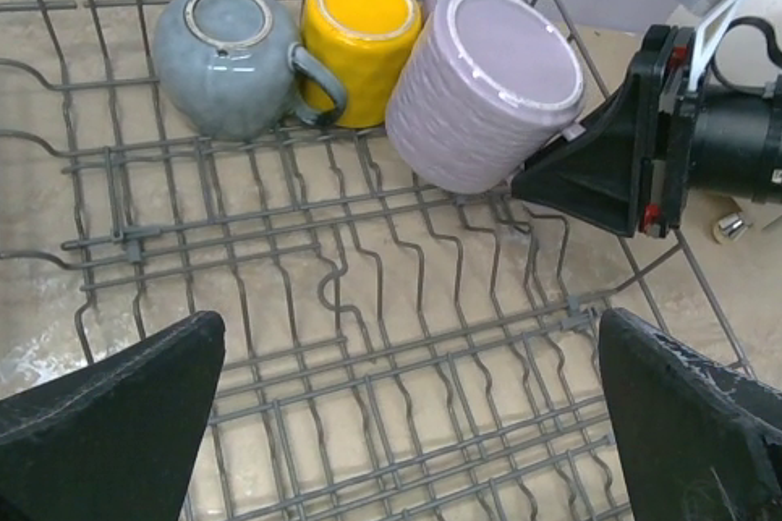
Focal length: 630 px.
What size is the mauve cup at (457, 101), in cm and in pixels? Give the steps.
True size ≈ 12.1 cm
Edge pixels: (398, 151), (552, 24)
Size in the image = sqrt((552 - 398)^2 + (151 - 24)^2) = 200 px
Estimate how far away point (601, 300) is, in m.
0.490
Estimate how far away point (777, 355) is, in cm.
51.2
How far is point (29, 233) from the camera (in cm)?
39.8
